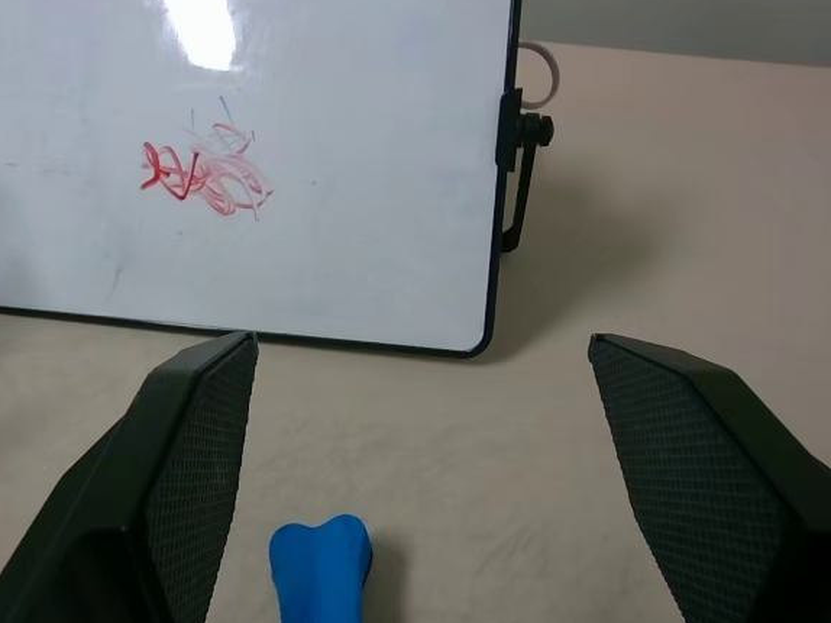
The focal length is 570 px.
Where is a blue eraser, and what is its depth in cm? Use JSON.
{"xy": [320, 564], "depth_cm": 19.1}
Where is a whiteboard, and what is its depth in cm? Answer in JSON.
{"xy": [230, 136], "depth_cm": 26.5}
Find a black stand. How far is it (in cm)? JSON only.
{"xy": [527, 132], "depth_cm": 24.2}
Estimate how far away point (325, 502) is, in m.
0.228
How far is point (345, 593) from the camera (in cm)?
18.2
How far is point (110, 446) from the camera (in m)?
0.065
